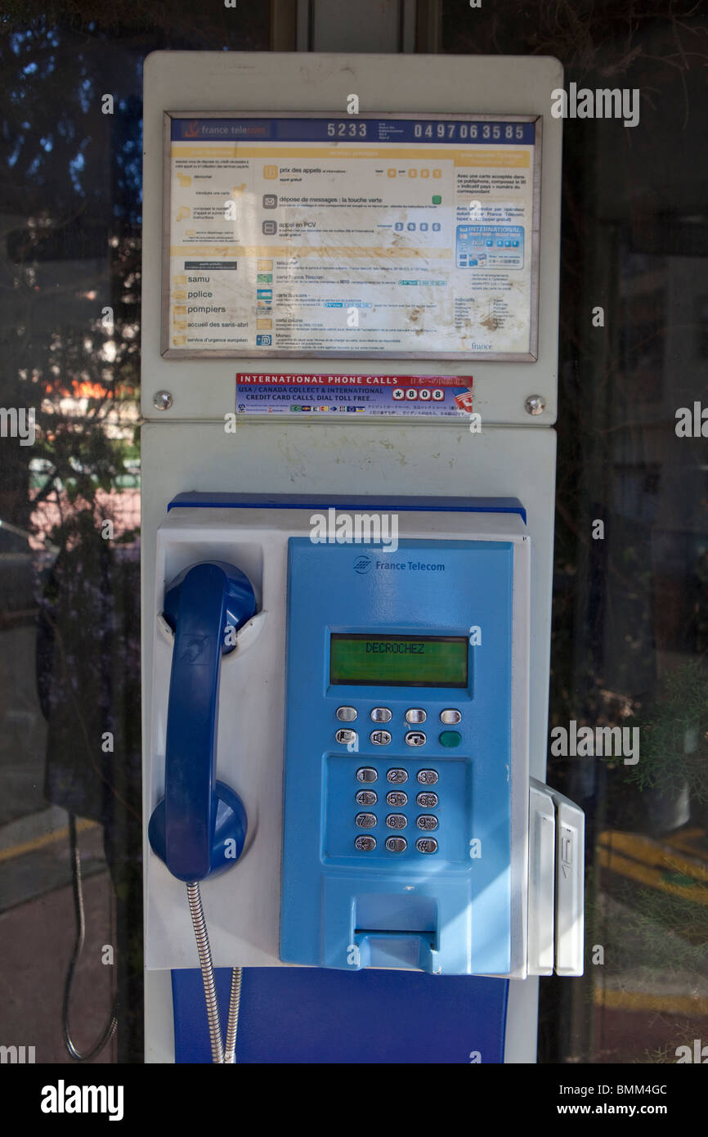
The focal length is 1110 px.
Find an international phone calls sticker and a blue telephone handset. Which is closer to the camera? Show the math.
International phone calls sticker: pixel (352, 395), depth ≈ 78.2 cm
Blue telephone handset: pixel (191, 725), depth ≈ 66.5 cm
Comparison: 66.5 < 78.2
Answer: blue telephone handset
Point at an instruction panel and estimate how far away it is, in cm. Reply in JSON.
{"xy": [350, 238], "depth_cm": 76.9}
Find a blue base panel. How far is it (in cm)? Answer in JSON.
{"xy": [347, 1017], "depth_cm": 75.5}
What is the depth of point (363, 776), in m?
0.680
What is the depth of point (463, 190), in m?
0.766
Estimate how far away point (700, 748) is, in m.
0.910
